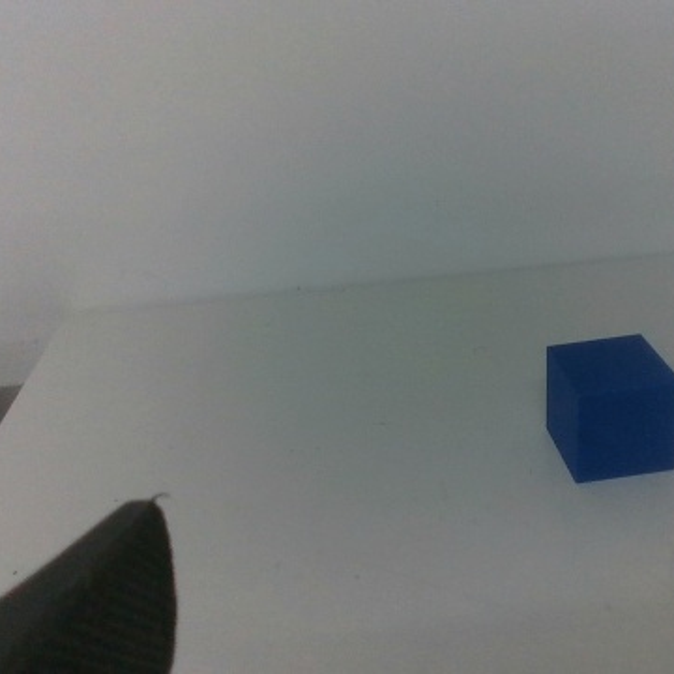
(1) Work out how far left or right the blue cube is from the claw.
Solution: Right 94 millimeters
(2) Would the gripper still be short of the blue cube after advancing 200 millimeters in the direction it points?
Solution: Yes
